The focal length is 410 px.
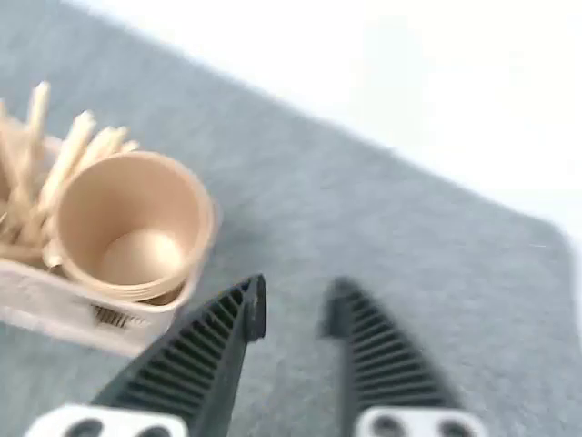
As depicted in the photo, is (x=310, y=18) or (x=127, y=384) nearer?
(x=127, y=384)

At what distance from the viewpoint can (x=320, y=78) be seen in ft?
1.570

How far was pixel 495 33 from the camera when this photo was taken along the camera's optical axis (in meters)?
0.386

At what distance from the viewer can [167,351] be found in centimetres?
9.5

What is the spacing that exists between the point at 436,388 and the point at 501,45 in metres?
0.404

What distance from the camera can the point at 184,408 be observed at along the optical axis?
0.261ft

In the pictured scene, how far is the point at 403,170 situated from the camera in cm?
53.0

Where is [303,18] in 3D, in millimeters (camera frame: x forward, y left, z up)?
(425, -5, 207)

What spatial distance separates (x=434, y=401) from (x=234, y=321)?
5.4 cm

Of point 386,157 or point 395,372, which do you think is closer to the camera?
point 395,372

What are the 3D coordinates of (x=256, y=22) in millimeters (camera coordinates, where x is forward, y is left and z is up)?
(443, 45, 212)

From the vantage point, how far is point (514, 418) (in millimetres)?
437

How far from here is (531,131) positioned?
46.4 centimetres

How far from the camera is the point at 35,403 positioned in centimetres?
30.2

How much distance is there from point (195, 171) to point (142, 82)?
120 millimetres

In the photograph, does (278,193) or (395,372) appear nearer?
(395,372)

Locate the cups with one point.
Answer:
(127, 228)

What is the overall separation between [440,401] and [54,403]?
323 mm
